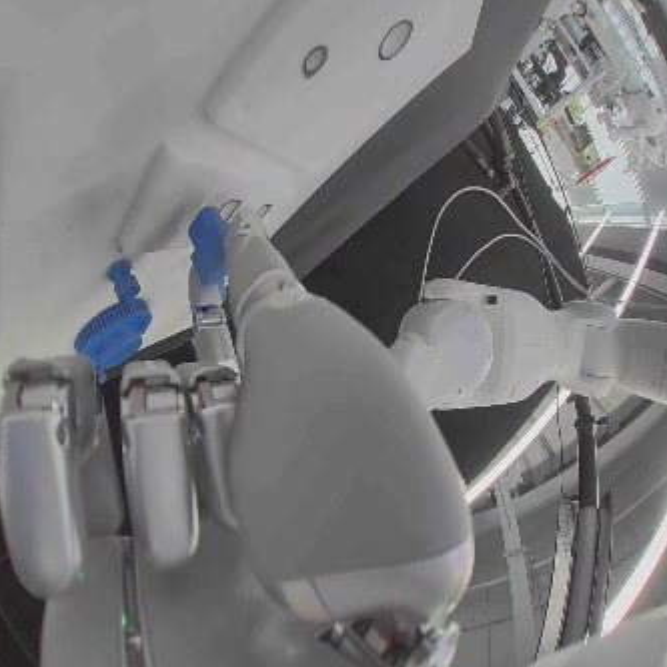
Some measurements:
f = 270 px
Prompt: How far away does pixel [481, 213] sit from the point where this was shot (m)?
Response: around 0.886 m

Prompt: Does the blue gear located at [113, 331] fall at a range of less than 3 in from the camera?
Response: no

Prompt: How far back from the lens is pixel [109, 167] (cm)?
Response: around 6.6 cm

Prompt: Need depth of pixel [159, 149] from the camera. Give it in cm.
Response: around 8.0 cm

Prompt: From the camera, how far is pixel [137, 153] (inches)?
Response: around 2.8 in

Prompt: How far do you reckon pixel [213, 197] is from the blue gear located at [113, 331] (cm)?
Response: around 10.0 cm

